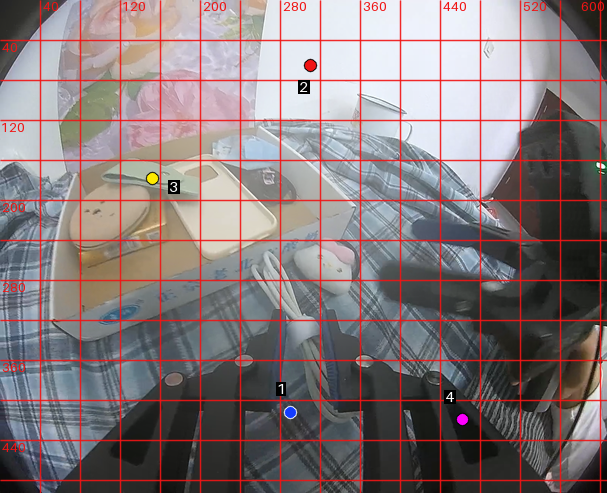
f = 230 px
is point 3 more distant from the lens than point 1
Yep.

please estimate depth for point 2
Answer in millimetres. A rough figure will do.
332 mm.

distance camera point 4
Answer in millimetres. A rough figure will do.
47 mm.

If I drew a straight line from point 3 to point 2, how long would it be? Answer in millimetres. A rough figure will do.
367 mm.

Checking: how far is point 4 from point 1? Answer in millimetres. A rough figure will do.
100 mm.

